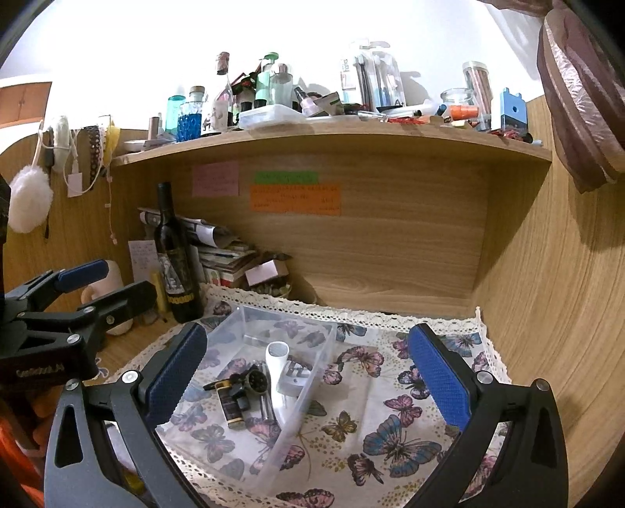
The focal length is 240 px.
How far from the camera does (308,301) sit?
56.5cm

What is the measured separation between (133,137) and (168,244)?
28.9 cm

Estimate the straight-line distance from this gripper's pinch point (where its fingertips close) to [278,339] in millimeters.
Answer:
303

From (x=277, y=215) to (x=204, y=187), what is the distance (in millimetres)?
212

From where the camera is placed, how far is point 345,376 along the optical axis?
328mm

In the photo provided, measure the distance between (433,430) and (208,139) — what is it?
1.590 ft

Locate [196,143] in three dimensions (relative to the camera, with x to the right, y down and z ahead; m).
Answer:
(-0.157, -0.164, 0.290)

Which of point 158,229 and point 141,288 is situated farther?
point 158,229

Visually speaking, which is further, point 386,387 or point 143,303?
point 386,387

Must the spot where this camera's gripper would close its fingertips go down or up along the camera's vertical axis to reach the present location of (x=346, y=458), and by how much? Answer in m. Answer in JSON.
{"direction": "down", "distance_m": 0.184}

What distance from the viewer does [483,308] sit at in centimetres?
36.7

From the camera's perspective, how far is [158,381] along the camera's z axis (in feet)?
0.21

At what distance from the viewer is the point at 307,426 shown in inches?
9.54

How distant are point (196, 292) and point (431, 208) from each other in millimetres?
507

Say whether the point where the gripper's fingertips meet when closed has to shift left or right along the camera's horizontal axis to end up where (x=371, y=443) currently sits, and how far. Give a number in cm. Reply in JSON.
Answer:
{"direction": "right", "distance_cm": 7.5}

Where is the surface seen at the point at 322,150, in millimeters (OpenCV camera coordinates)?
(30, -195, 401)

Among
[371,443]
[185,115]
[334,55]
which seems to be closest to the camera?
[371,443]

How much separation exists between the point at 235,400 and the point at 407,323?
333mm

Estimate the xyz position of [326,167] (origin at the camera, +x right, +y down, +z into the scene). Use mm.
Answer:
(40, -185, 461)

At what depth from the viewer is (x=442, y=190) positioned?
406 millimetres

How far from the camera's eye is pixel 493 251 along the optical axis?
0.35 metres

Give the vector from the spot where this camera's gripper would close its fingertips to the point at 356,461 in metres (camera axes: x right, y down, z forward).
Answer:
(0.054, 0.186, 0.063)

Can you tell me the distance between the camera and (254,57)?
42.3 cm

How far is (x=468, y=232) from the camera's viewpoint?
41.2cm

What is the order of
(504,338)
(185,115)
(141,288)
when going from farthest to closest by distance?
1. (185,115)
2. (504,338)
3. (141,288)

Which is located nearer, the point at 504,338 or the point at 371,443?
the point at 371,443

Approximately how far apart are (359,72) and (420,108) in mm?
206
